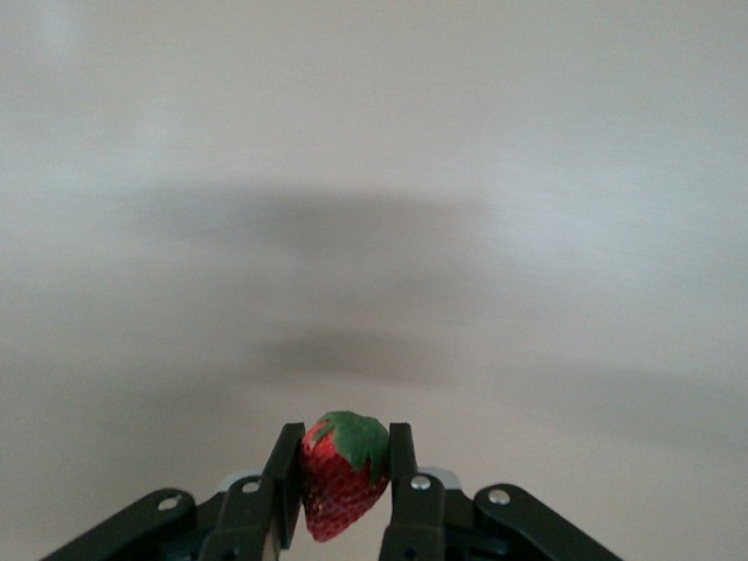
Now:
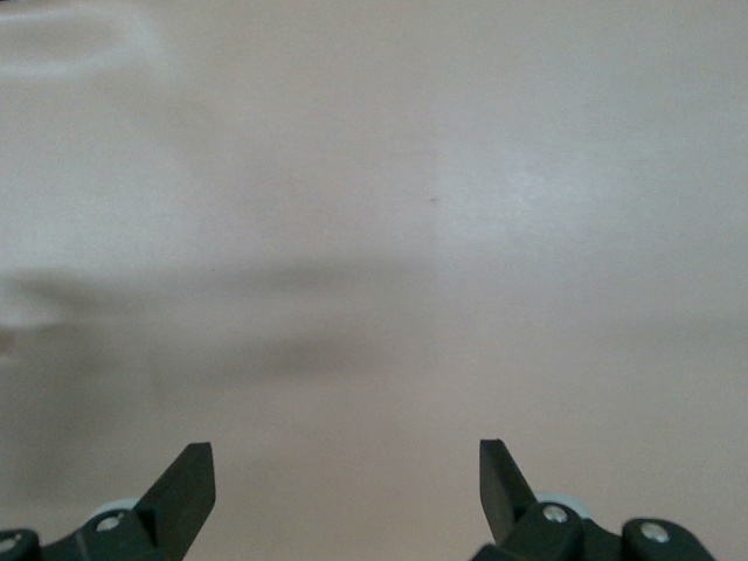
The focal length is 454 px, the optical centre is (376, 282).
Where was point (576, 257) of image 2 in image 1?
[704, 476]
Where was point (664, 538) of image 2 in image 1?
on the gripper
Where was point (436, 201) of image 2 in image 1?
[471, 330]
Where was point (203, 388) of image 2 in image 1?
[69, 527]
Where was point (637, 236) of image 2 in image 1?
out of view
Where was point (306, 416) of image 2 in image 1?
out of view
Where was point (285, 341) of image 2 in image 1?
[195, 491]
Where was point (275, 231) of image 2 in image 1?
[199, 324]
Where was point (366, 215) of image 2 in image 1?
[348, 329]
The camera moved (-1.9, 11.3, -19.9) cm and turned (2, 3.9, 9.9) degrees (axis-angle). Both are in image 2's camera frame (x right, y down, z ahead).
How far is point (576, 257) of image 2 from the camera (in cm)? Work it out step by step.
Same point in image 1: (704, 476)
Lens distortion: small
With the camera's turn undone = (704, 476) rotated by (-2, -3.9, -9.9) degrees = (691, 430)
Disparity in y = 430 - 257 = 173 px
Pixels from centre = 430 - 282 = 148 px
Depth = (focal length · move down - pixels from centre · move ahead) / disparity = (454 · 11.3 - 148 · (-19.9)) / 173 = (5130.2 - (-2945.2)) / 173 = 8075.4 / 173 = 46.7 cm
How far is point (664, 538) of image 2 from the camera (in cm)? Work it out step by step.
Same point in image 1: it moves with the camera, so can't triangulate
Depth ≈ 9.2 cm
